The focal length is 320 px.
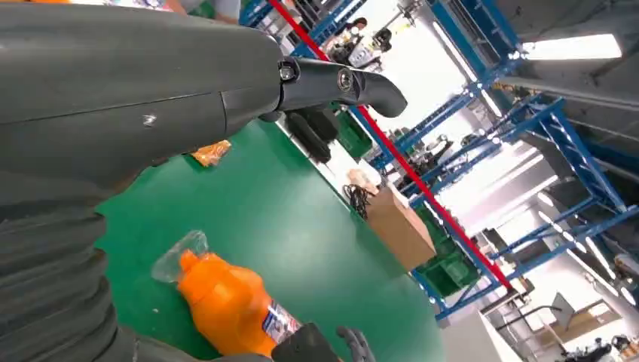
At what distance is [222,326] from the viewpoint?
294mm
